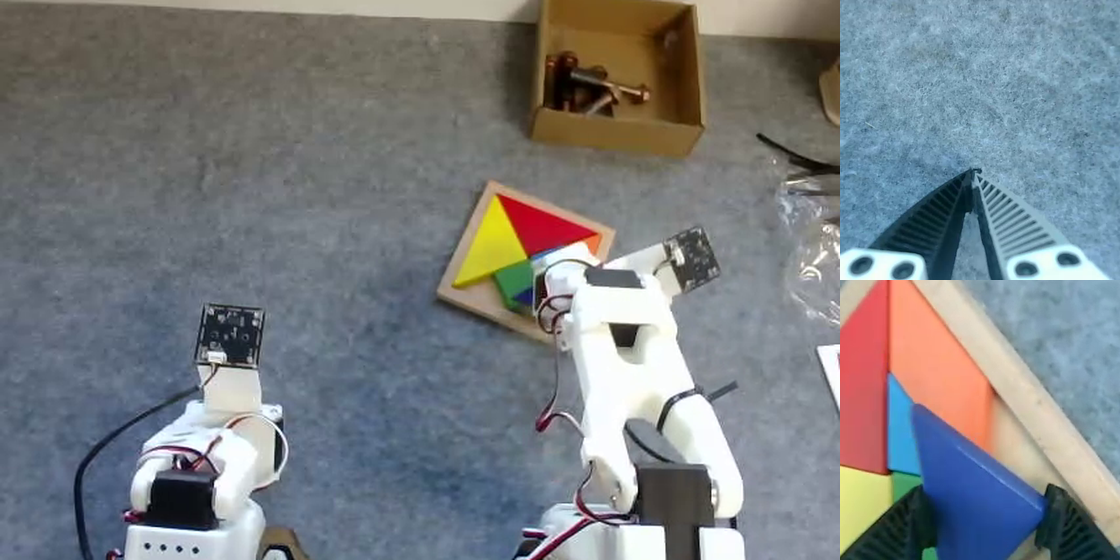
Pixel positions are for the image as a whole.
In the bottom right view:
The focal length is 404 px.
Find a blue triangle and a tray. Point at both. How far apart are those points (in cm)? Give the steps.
Blue triangle: pixel (966, 479), depth ~ 11.5 cm
Tray: pixel (1061, 448), depth ~ 12.0 cm
Gap across the image ~ 2.9 cm
Depth gap = 12.0 - 11.5 = 0.5 cm
Total distance = sqrt(gap across the image**2 + depth gap**2) = sqrt(2.9**2 + 0.5**2) = 2.9 cm
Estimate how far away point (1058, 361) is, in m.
0.124
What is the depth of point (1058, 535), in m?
0.101
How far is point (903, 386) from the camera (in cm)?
13.5
